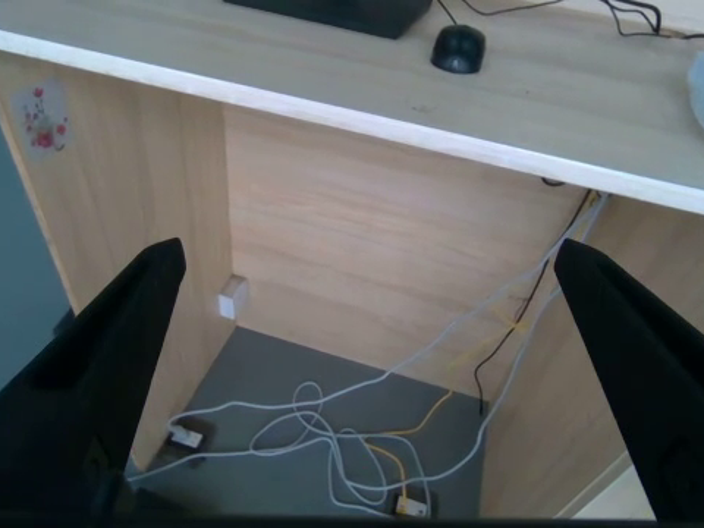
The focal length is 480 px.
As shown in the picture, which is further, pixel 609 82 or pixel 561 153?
pixel 609 82

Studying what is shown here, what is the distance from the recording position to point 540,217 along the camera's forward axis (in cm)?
85.7

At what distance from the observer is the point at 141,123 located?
683mm

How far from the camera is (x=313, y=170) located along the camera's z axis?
0.92 m

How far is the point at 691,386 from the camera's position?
0.269 ft

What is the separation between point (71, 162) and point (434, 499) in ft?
3.07

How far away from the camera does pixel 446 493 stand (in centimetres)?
104.5

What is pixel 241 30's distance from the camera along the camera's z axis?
47.8cm

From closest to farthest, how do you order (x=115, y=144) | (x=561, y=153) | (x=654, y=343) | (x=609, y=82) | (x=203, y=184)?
(x=654, y=343), (x=561, y=153), (x=609, y=82), (x=115, y=144), (x=203, y=184)

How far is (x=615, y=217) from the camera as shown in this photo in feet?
2.48

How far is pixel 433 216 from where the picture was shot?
0.91 metres

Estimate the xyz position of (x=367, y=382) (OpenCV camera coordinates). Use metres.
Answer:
(0.042, 0.297, 1.207)

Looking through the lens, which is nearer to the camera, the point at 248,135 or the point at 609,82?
the point at 609,82

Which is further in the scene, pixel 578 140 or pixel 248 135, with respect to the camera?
pixel 248 135

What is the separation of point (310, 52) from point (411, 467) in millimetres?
918

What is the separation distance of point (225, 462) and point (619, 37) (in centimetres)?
104.6

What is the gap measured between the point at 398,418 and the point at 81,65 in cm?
98.4

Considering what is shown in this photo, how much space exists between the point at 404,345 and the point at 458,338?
137 millimetres

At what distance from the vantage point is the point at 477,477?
107.3cm

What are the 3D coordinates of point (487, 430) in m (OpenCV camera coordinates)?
(0.319, 0.389, 1.126)

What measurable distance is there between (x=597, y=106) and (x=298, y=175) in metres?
0.59

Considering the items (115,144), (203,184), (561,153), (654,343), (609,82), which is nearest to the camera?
(654,343)

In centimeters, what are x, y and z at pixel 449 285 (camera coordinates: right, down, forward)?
(20.6, 4.6, 101.1)
